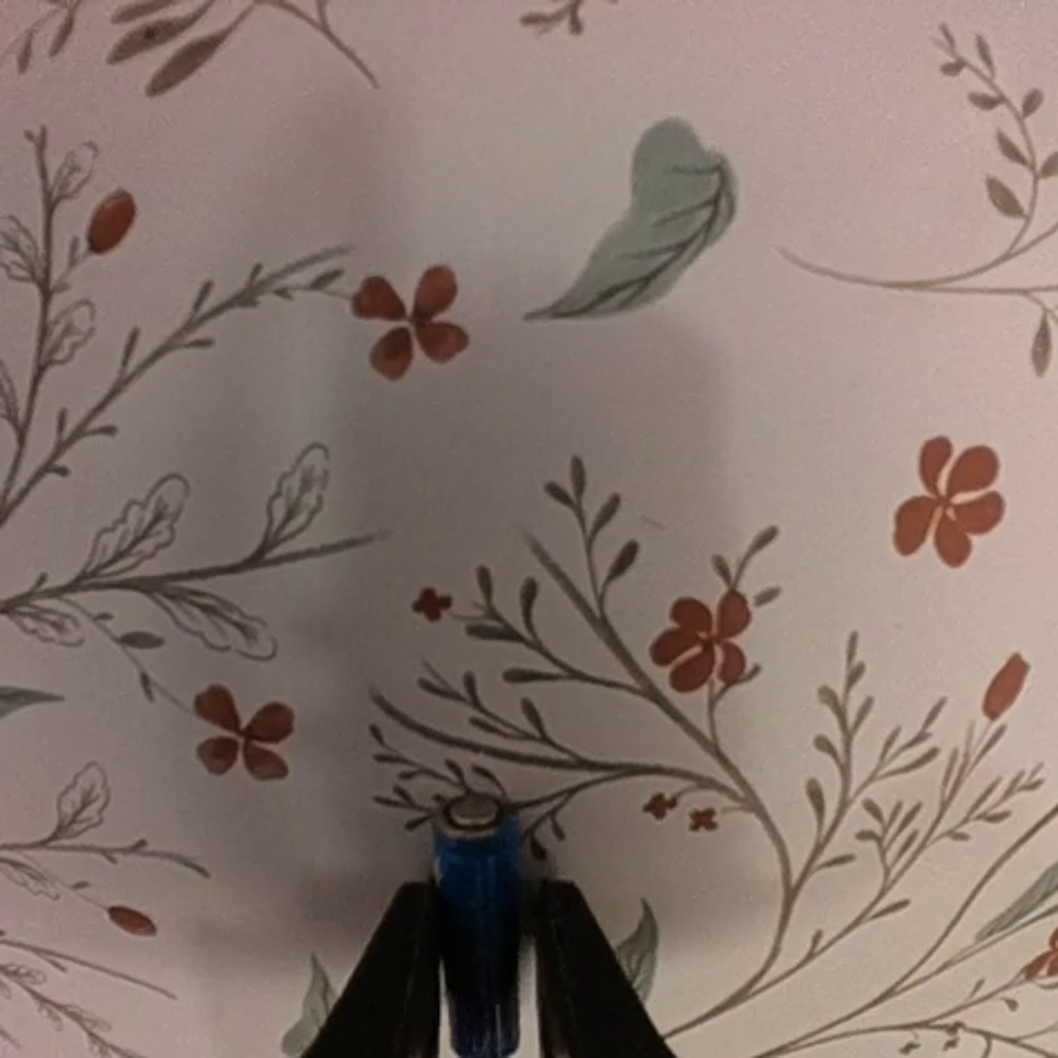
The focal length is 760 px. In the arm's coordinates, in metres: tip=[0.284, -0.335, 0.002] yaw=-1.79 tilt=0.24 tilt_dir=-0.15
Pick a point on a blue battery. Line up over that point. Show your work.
Blue battery: at (476, 960)
Where the gripper would land: (489, 918)
Gap right in the image ≈ -0.002 m
Gap up in the image ≈ -0.002 m
Image right, in the arm's axes = (cos(yaw), sin(yaw)) = (cos(-1.79), sin(-1.79)) = (-0.217, -0.976)
Image up, in the arm's axes = (-sin(yaw), cos(yaw)) = (0.976, -0.217)
Move = gap right * image right + gap up * image up = -0.002 * (-0.217, -0.976) + (-0.002) * (0.976, -0.217) = (-0.002, 0.002) m
Goal = tip + move = (0.284, -0.335) + (-0.002, 0.002) = (0.282, -0.333) m
Distance to move = sqrt((-0.002)^2 + 0.002^2) = 0.003 m
Lined up already (within 0.02 m)? 0.003 < 0.02, so yes
